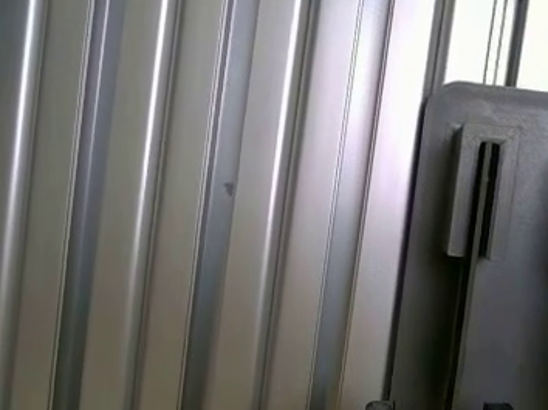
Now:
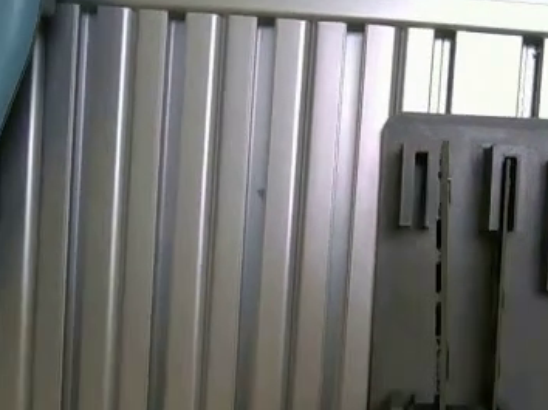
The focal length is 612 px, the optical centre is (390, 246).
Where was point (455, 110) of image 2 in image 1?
[526, 84]
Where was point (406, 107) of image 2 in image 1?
[451, 73]
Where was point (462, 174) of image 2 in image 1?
[539, 179]
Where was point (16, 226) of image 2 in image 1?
out of view
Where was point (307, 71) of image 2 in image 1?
[309, 11]
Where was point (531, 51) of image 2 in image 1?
out of view
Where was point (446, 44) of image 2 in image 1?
out of view
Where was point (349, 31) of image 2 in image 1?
out of view
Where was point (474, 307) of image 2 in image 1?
[537, 381]
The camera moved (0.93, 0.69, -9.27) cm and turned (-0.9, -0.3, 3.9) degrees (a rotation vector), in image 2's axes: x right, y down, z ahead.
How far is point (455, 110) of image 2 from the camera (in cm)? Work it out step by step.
In image 1: (526, 84)
Lens distortion: small
Without the rotation = (526, 84) rotated by (0.9, 0.3, -3.9) degrees = (518, 64)
Disparity in x = 518 - 455 = 63 px
Pixels from centre = 518 - 390 = 128 px
Depth = (focal length * move right - pixels from centre * move ahead) / disparity = (612 * 0.93 - 128 * (-9.27)) / 63 = (569.16 - (-1186.56)) / 63 = 1755.72 / 63 = 27.9 cm
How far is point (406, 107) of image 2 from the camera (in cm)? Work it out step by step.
In image 1: (451, 73)
Lens distortion: small
Without the rotation = (451, 73) rotated by (0.9, 0.3, -3.9) degrees = (442, 59)
Disparity in y = 59 - 107 = -48 px
Pixels from centre = 59 - 246 = -187 px
Depth = (focal length * move down - pixels from centre * move ahead) / disparity = (612 * 0.69 - (-187) * (-9.27)) / (-48) = (422.28 - 1733.49) / (-48) = -1311.21 / (-48) = 27.3 cm
